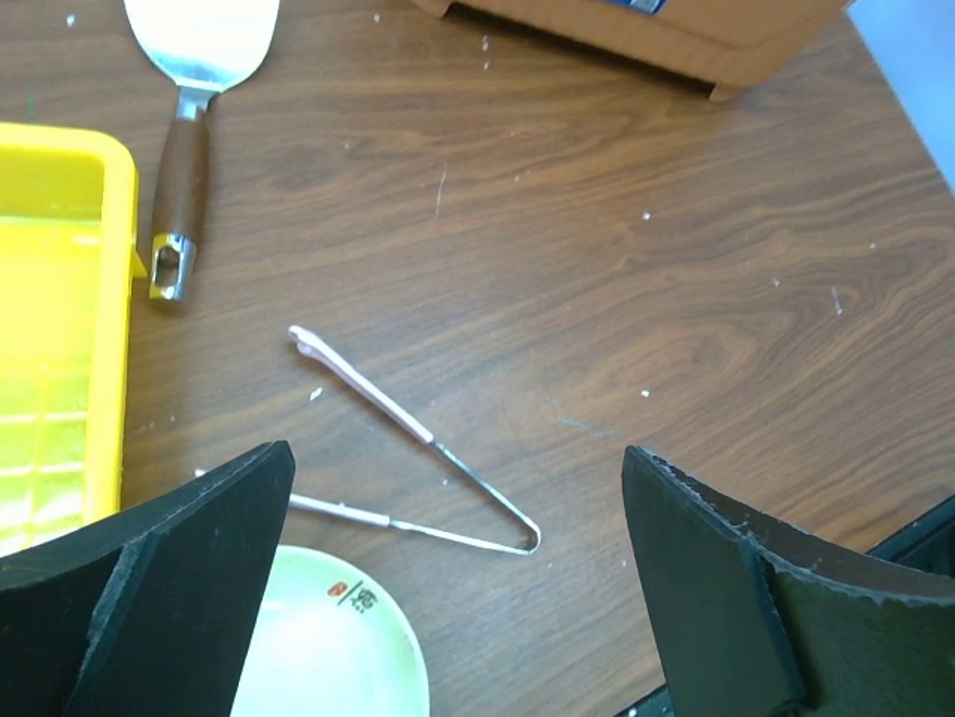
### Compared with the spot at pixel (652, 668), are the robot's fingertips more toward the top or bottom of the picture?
Top.

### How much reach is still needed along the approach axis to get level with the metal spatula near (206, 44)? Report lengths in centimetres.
30.5 centimetres.

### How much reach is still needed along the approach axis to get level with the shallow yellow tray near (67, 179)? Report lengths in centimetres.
17.6 centimetres.

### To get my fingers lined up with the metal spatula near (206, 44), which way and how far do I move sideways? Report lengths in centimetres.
Left by 16.3 centimetres.

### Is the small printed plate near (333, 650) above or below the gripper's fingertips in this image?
Below.

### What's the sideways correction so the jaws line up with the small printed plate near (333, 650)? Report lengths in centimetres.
Left by 6.7 centimetres.

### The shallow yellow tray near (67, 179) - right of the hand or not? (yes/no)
No.

